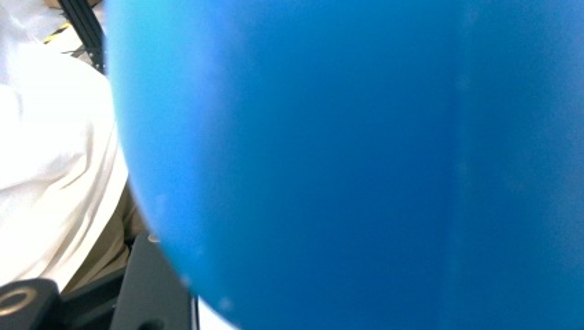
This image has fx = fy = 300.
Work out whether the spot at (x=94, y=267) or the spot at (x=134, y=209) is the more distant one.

The spot at (x=134, y=209).

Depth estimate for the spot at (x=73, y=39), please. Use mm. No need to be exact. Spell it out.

One thousand five hundred sixty millimetres.

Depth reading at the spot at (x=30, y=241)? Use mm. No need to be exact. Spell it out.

Two hundred thirty-one millimetres.

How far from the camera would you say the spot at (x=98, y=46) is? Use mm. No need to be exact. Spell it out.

One thousand three hundred forty-five millimetres.

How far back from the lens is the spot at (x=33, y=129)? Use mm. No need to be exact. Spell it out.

Two hundred fifty-two millimetres.

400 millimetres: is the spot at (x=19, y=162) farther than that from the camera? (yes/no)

No.

